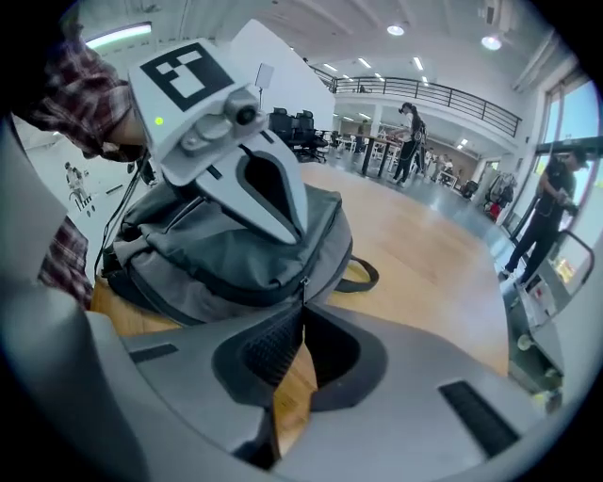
The surface at (236, 122) appears at a camera distance of 88 mm.
The vector from the surface at (189, 181) to the surface at (236, 122) has a length of 58 mm.
Straight-line distance, the surface at (325, 172) to the surface at (366, 230): 501 mm.
The camera depth at the surface at (189, 181) is 86 mm.
The surface at (216, 174) sits 97 mm from the camera.
